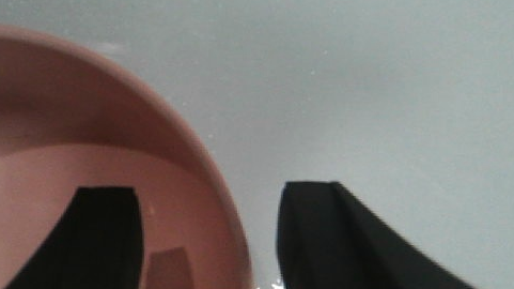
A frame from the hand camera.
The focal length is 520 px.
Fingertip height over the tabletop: 2.4 inches
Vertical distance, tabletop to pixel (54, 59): 1.8 inches
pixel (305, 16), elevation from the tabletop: 0.0 inches
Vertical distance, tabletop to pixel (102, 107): 1.1 inches
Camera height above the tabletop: 7.0 inches
